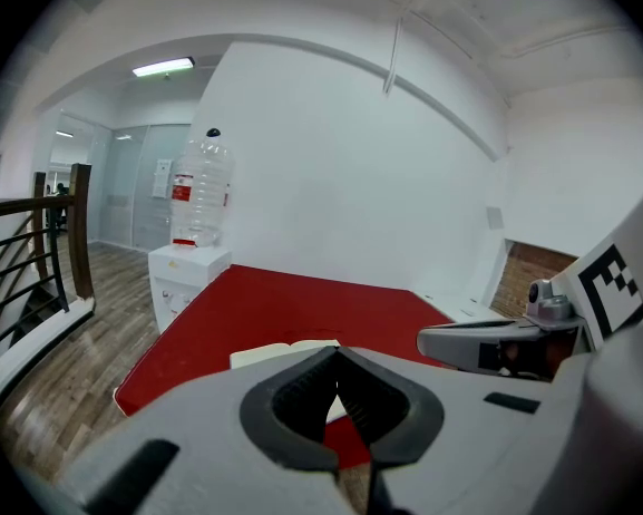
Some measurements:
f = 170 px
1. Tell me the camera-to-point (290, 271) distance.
94.4 centimeters
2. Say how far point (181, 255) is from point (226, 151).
47.5 centimeters
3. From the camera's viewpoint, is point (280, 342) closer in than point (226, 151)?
yes
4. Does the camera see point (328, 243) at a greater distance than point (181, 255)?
yes
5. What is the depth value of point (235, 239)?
85.4 centimeters
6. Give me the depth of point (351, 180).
87.7 centimeters
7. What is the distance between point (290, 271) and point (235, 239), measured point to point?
34.4 centimeters
